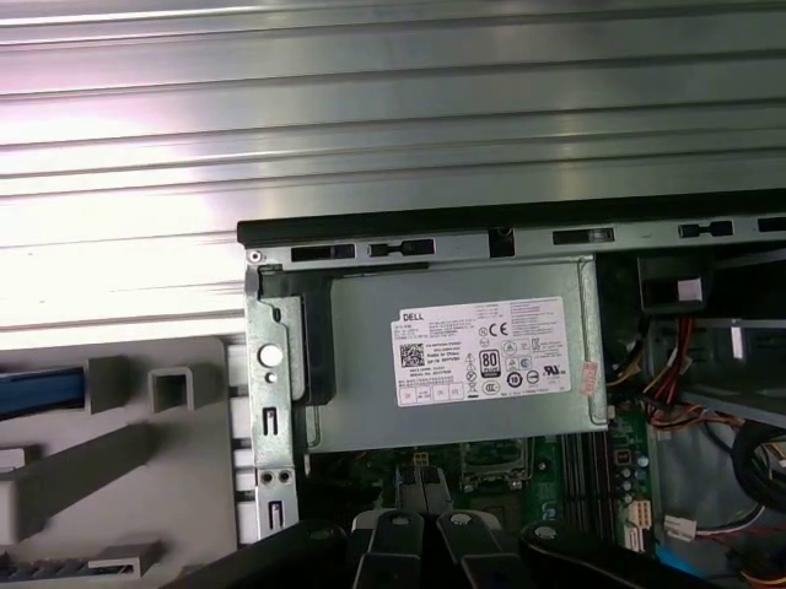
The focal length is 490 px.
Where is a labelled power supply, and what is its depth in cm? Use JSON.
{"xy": [467, 356], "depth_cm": 21.6}
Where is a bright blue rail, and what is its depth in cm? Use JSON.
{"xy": [39, 393], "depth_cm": 28.8}
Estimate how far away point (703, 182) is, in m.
0.385
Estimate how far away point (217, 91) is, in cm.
38.0
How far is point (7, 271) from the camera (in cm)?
37.2
